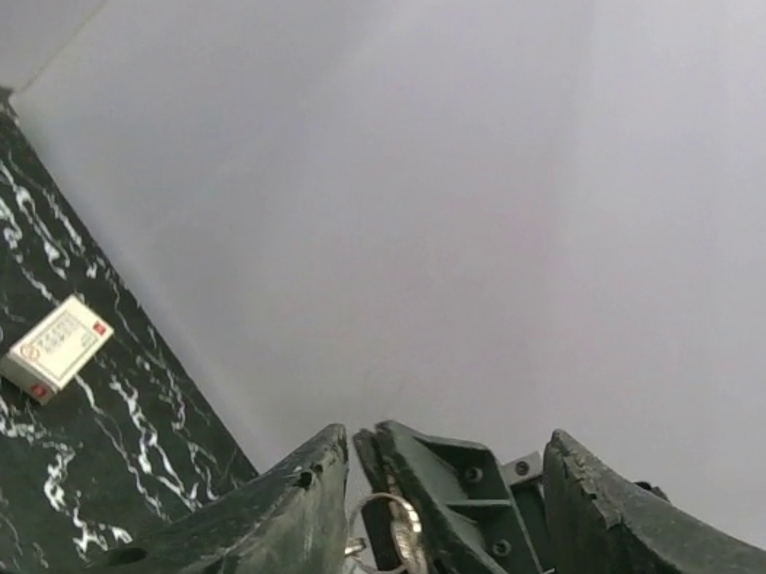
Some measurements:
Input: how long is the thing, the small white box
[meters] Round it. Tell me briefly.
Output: Best guess, 0.11 metres.
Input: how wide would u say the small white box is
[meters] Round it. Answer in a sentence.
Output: It measures about 0.06 metres.
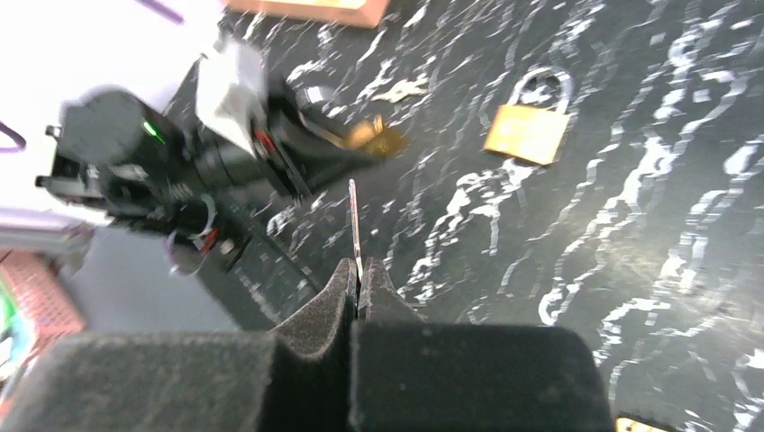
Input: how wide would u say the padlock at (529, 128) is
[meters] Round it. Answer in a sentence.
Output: It measures about 0.06 metres.
